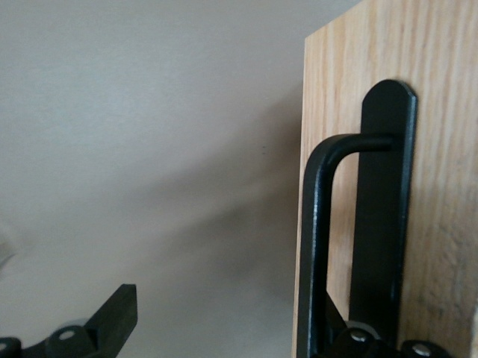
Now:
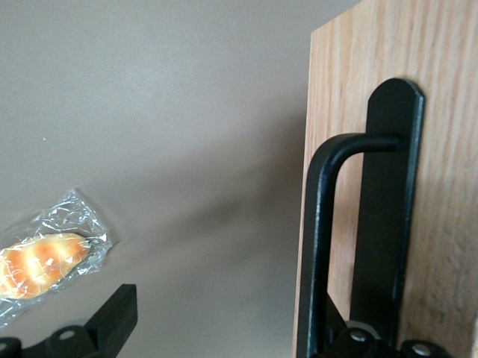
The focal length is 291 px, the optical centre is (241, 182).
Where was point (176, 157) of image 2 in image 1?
[74, 164]
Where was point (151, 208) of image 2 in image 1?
[48, 219]
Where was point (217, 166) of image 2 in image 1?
[122, 173]
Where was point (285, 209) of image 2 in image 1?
[201, 219]
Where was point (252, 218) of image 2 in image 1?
[164, 228]
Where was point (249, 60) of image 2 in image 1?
[152, 61]
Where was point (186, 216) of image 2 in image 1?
[89, 227]
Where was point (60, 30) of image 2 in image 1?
out of view
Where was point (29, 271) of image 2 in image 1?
out of view
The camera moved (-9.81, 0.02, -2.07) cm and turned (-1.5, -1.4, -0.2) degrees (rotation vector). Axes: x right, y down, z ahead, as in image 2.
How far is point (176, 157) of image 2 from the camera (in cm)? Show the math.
In image 1: (74, 164)
Lens distortion: small
With the camera's turn undone = (74, 164) rotated by (1.5, 1.4, 0.2) degrees = (83, 156)
Shift in x = 83 - 176 = -93 px
Pixels from centre = 83 - 241 = -158 px
Depth = (focal length * move right - pixels from centre * move ahead) / shift = (291 * (-9.81) - (-158) * (-2.07)) / (-93) = (-2854.71 - 327.06) / (-93) = -3181.77 / (-93) = 34.2 cm
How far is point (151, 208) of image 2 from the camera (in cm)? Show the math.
In image 1: (48, 219)
Lens distortion: small
With the camera's turn undone = (48, 219) rotated by (1.5, 1.4, 0.2) degrees = (59, 210)
Shift in x = 59 - 151 = -92 px
Pixels from centre = 59 - 241 = -182 px
Depth = (focal length * move right - pixels from centre * move ahead) / shift = (291 * (-9.81) - (-182) * (-2.07)) / (-92) = (-2854.71 - 376.74) / (-92) = -3231.45 / (-92) = 35.1 cm
